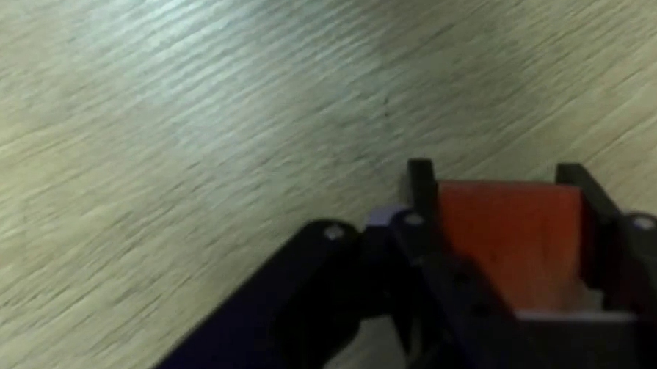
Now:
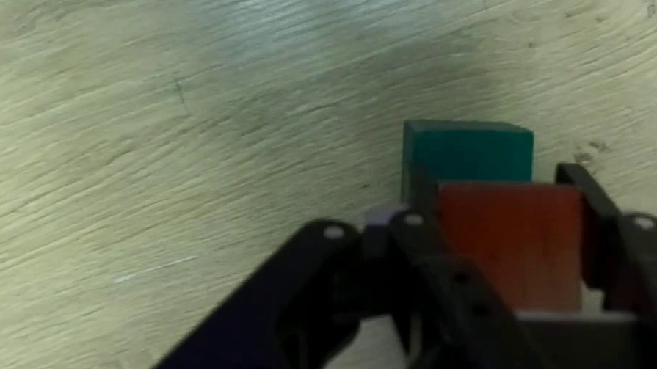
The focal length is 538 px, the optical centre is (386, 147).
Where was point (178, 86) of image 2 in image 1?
hidden
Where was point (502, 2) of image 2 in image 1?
out of view
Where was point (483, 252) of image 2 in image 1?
moved
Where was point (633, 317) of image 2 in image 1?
on the gripper
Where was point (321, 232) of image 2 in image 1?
on the gripper
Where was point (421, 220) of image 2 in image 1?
on the gripper
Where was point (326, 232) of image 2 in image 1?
on the gripper
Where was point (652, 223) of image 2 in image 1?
on the gripper
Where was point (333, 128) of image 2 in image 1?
out of view
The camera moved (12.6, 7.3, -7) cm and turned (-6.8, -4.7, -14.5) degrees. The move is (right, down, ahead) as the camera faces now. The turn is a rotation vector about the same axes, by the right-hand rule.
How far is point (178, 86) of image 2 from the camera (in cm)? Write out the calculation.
Same point in image 1: hidden, so can't triangulate
Depth by eye: about 26.0 cm
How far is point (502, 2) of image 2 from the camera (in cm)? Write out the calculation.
Same point in image 1: out of view, so can't triangulate
Depth by eye: about 26.3 cm
